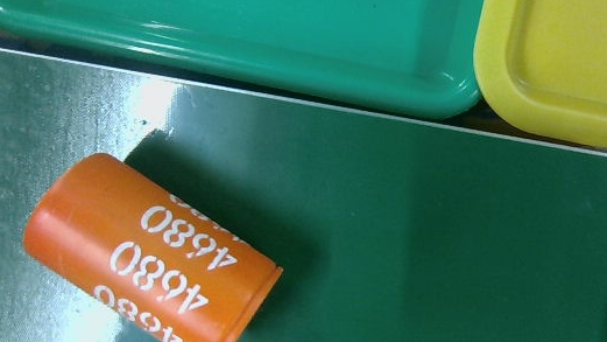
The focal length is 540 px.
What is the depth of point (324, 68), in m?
0.260
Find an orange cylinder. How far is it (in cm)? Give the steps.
Location: (124, 238)
Edge pixels: (48, 190), (248, 321)
Span in the image = √((248 − 48)² + (321 − 190)²) = 239 px
Real span ≈ 8.2 cm
Depth = focal length × real span / span in the image = 540 × 8.2 / 239 = 18.5 cm
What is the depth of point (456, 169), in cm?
21.5
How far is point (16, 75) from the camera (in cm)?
21.1
